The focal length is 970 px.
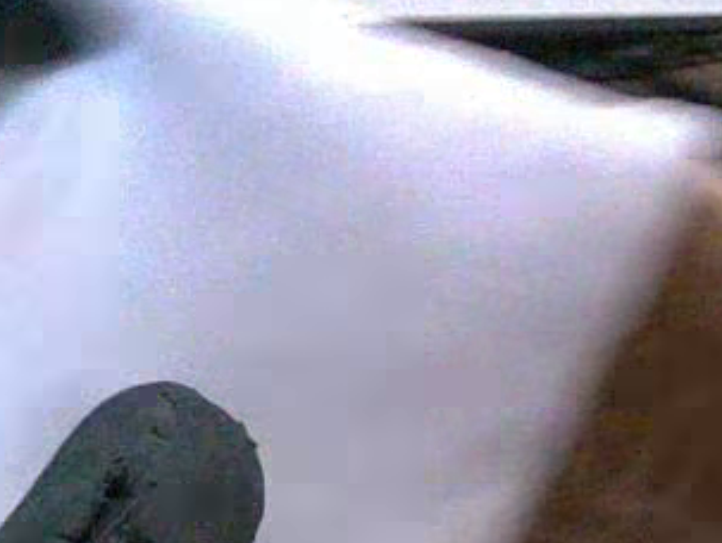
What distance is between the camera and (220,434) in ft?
0.32

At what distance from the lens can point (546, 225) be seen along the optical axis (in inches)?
14.21

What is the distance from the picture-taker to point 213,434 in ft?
0.32

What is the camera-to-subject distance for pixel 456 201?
35.6 centimetres

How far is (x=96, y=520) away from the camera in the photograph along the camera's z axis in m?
0.07

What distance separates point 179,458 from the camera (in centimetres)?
8.8

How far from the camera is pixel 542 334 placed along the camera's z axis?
1.213 feet

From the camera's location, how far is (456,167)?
0.35 meters

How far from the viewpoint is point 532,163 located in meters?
0.36
